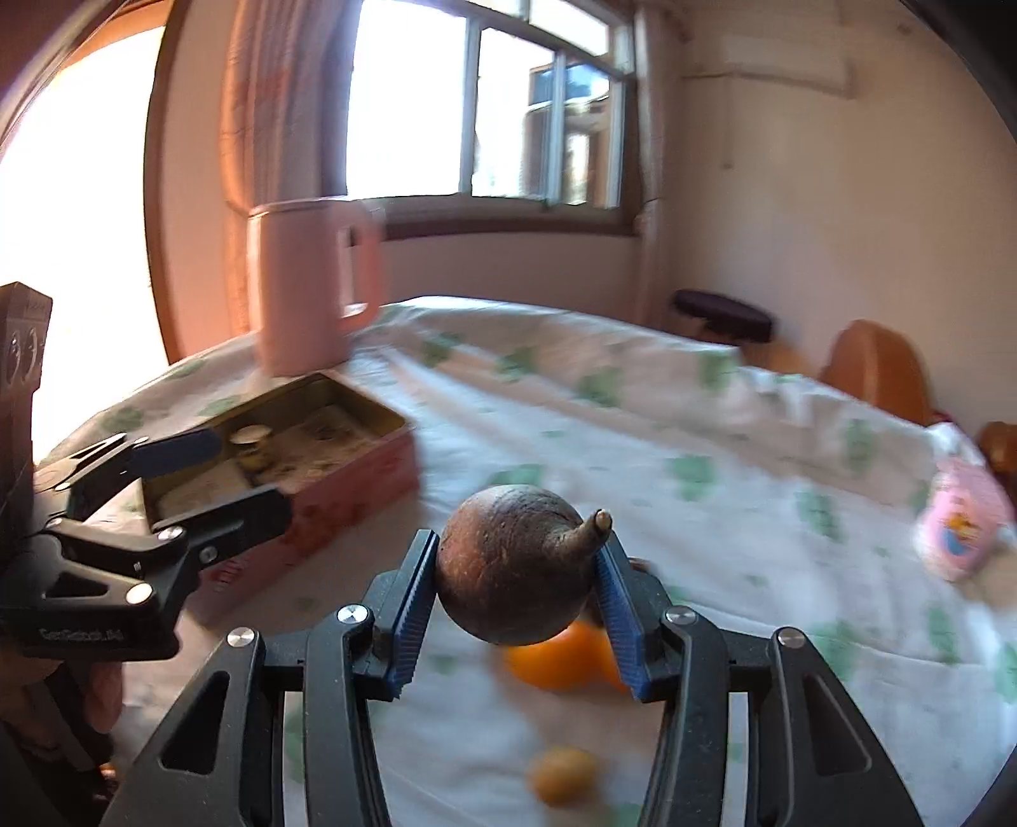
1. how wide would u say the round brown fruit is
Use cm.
The width of the round brown fruit is 4.4cm.
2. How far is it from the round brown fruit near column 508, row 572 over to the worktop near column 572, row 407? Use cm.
A straight line from the round brown fruit to the worktop would be 28.7cm long.
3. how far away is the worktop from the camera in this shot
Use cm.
Measured from the camera, the worktop is 36.7cm away.
